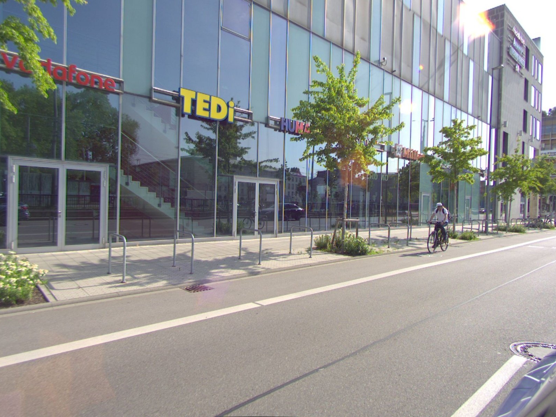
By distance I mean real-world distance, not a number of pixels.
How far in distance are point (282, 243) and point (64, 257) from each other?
700 centimetres

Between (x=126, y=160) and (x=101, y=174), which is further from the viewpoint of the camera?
(x=126, y=160)

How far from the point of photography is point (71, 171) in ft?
30.4

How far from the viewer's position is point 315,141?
12616mm

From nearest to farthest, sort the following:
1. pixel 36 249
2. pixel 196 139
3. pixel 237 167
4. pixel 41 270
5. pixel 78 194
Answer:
pixel 41 270 → pixel 36 249 → pixel 78 194 → pixel 196 139 → pixel 237 167

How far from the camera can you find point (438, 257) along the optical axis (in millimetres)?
10941

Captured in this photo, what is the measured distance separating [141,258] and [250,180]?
19.7ft

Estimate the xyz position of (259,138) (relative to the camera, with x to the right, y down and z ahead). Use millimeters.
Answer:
(-781, -2736, 13893)

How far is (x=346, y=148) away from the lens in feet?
40.6

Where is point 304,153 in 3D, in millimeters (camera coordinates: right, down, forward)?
(990, -2024, 13159)

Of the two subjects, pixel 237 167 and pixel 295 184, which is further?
pixel 295 184

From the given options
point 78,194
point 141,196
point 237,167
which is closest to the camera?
point 78,194

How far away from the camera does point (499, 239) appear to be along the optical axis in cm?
1816

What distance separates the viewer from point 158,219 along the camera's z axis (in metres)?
13.5

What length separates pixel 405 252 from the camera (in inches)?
484

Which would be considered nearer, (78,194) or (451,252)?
(78,194)

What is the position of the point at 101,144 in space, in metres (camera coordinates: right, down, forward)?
(-5.23, -1.82, 9.91)

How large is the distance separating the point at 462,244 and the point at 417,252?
471 cm

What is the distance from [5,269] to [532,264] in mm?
12289

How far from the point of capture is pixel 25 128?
845 cm

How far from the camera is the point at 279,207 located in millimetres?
14801

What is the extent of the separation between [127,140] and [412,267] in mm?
10782

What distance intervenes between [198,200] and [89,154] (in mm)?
48406
